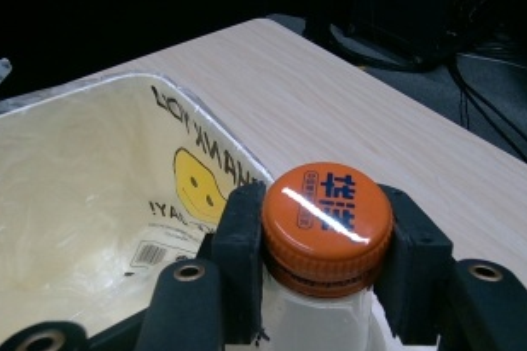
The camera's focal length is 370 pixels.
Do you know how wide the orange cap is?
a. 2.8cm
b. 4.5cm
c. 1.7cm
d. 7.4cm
a
